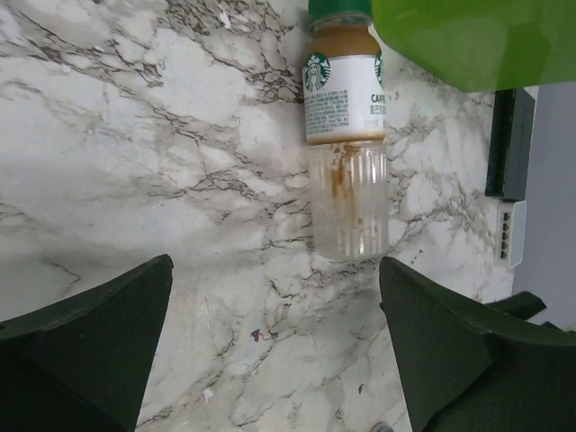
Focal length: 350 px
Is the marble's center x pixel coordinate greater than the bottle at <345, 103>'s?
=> no
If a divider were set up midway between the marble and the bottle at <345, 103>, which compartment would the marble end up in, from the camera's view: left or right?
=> left
